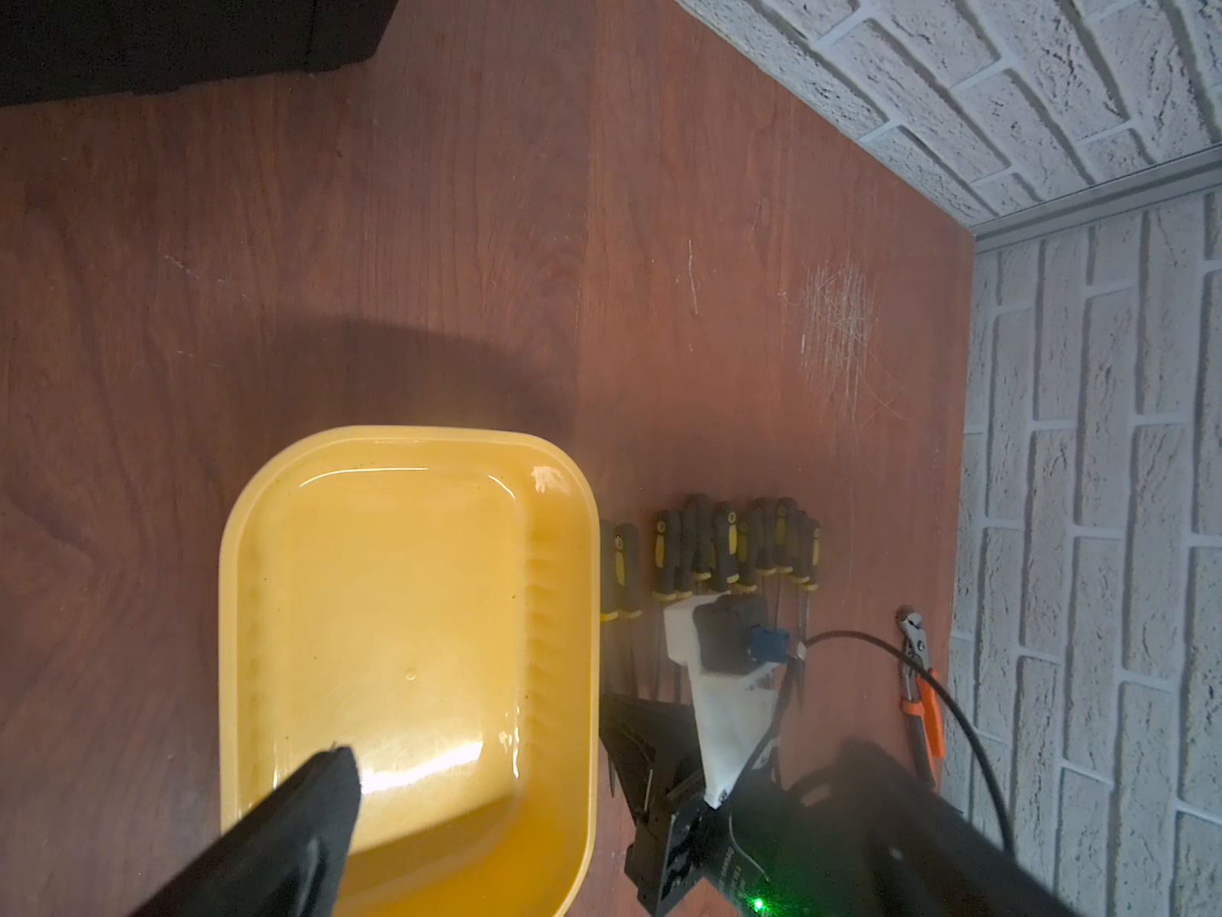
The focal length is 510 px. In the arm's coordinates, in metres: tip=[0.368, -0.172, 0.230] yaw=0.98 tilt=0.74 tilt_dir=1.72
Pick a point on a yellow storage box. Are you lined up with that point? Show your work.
Yellow storage box: at (393, 594)
Where the gripper would land, going straight down: (374, 573)
Error right in the picture ≈ 0.011 m
Error up in the picture ≈ -0.012 m
Picture right, in the arm's axes = (cos(yaw), sin(yaw)) = (cos(0.98), sin(0.98)) = (0.557, 0.830)
Picture up, in the arm's axes = (-sin(yaw), cos(yaw)) = (-0.830, 0.557)
Move = error right × picture right + error up × picture up = 0.011 × (0.557, 0.830) + (-0.012) × (-0.830, 0.557) = (0.016, 0.002) m
New position = tip + move = (0.368, -0.172) + (0.016, 0.002) = (0.384, -0.170) m
Distance to move = √(0.016² + 0.002²) = 0.016 m
Lined up (within 0.02 m)? 0.016 < 0.02, so yes
